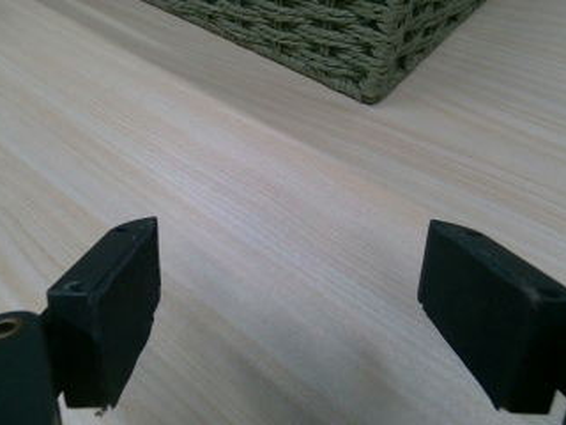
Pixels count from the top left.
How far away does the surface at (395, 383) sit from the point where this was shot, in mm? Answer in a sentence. The picture puts the surface at (395, 383) at a depth of 119 mm.
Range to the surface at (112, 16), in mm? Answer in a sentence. The estimated depth of the surface at (112, 16) from the camera is 238 mm.
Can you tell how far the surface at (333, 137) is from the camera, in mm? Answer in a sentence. The surface at (333, 137) lies at roughly 179 mm from the camera.
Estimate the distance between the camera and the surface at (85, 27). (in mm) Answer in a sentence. Measured from the camera, the surface at (85, 27) is 230 mm away.
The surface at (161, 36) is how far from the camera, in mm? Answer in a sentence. In camera coordinates, the surface at (161, 36) has a depth of 225 mm.
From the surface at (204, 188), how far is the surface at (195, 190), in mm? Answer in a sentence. The actual distance between the surface at (204, 188) and the surface at (195, 190) is close to 4 mm.
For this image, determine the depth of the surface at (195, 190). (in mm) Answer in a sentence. From the lens, the surface at (195, 190) is about 159 mm away.
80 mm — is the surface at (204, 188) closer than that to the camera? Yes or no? no
